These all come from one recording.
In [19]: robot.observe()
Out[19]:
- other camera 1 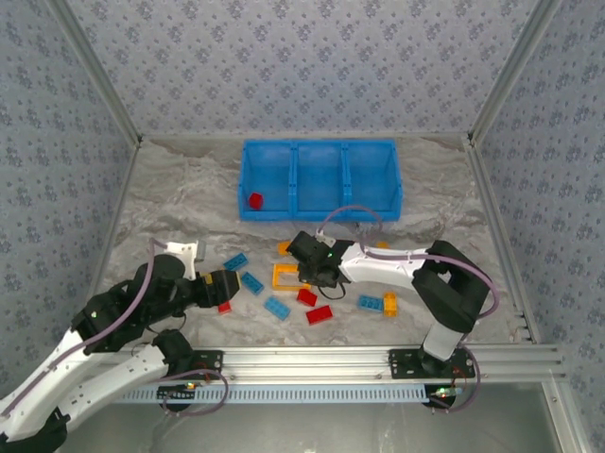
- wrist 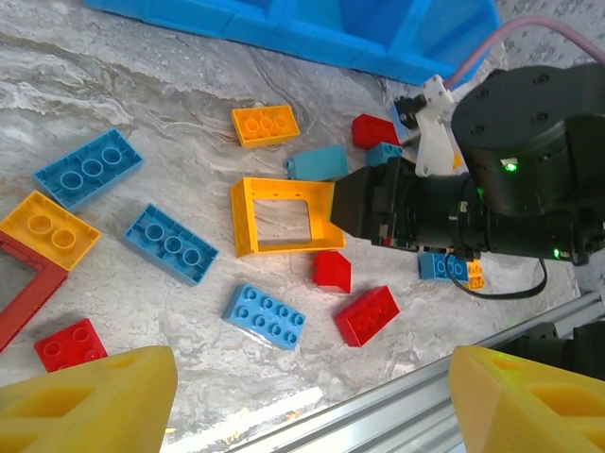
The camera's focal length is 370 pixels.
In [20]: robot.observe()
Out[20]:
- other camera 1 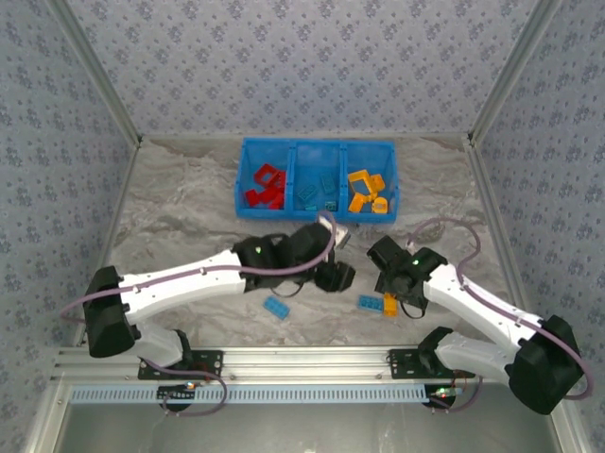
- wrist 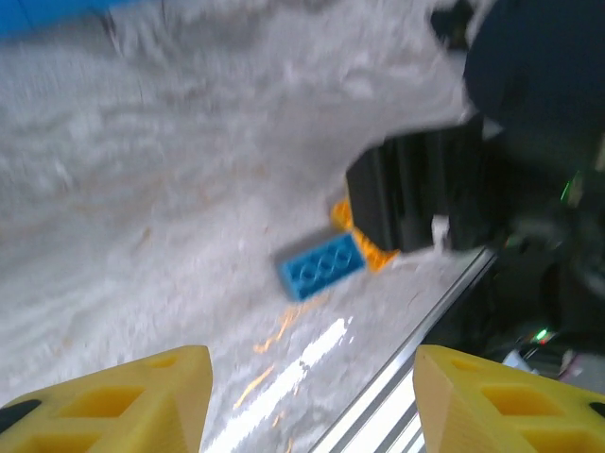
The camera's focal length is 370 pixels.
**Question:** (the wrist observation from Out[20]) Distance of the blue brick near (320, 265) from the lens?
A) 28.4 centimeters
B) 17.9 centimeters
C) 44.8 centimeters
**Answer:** A

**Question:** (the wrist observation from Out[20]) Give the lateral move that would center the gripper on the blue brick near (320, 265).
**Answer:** right: 0.7 centimeters

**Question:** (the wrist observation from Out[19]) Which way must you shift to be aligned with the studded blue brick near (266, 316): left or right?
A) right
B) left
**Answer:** B

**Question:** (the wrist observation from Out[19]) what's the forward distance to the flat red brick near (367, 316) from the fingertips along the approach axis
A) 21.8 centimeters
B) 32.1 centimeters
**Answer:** A

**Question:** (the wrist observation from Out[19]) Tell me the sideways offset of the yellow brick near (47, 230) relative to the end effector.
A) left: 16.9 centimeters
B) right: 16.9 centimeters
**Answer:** A

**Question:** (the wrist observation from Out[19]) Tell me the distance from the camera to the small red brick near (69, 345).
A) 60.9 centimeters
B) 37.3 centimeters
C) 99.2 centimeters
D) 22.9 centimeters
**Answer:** D

